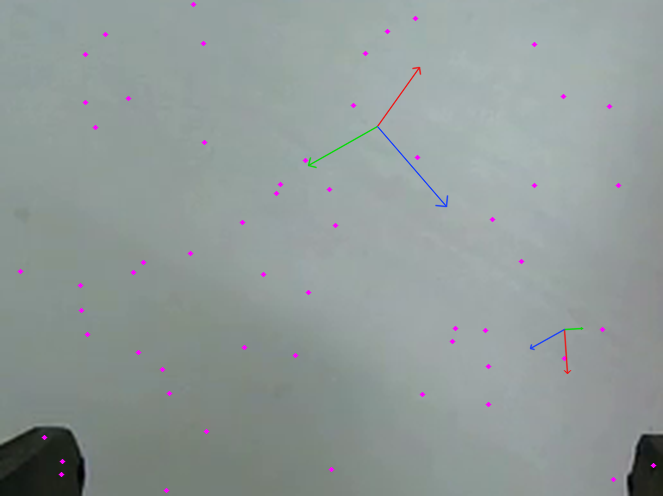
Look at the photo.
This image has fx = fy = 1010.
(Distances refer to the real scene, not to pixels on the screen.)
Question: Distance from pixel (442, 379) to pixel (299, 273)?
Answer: about 6.4cm

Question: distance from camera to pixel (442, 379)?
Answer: about 35.9cm

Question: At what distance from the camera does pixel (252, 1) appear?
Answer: about 36.7cm

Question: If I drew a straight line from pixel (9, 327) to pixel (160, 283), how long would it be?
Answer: about 5.5cm

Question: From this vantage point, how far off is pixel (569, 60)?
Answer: about 36.9cm

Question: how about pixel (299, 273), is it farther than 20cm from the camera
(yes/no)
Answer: yes

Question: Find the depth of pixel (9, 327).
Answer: about 35.6cm

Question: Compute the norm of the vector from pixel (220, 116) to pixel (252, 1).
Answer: about 4.3cm

